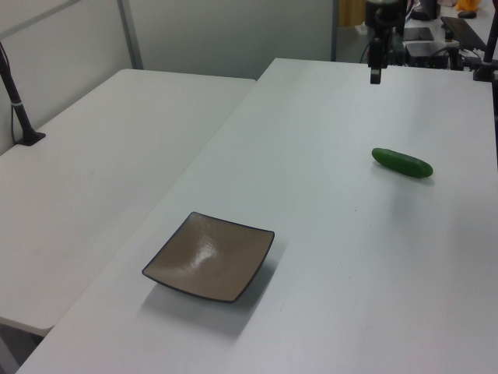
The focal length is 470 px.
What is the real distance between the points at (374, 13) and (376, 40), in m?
0.055
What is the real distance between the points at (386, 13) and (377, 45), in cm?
6.5
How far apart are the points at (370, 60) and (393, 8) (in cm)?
11.0
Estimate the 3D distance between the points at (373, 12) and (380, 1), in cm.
3.0
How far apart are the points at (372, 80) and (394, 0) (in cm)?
16.6
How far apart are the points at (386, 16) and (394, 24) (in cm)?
2.8
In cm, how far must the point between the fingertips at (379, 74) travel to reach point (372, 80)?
5.7
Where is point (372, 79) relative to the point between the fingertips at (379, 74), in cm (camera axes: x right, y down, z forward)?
-2.8, 2.1, -4.6
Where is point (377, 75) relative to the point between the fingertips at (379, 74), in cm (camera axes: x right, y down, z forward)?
-1.9, 1.5, -5.6
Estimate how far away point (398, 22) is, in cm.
99.3
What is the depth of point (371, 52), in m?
0.992
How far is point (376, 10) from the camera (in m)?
0.975
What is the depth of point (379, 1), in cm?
96.8
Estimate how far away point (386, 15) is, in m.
0.974
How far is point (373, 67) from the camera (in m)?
1.008
